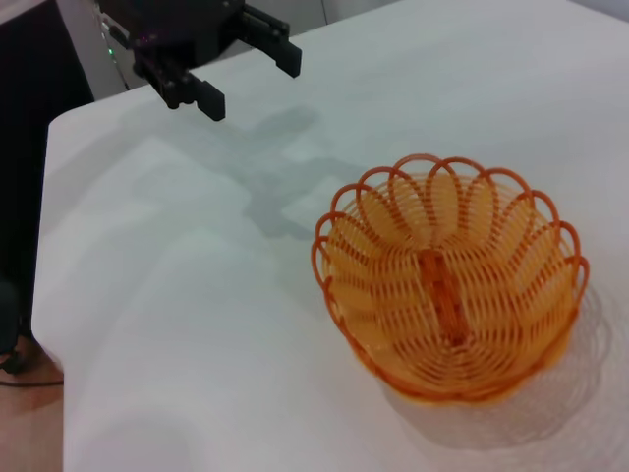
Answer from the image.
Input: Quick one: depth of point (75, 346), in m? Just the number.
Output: 0.403
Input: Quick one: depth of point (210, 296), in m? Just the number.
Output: 0.418
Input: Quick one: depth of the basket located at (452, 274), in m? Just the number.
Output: 0.348
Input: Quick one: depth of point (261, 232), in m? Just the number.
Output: 0.465
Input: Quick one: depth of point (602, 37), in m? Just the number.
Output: 0.612
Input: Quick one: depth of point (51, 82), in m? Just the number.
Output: 1.224
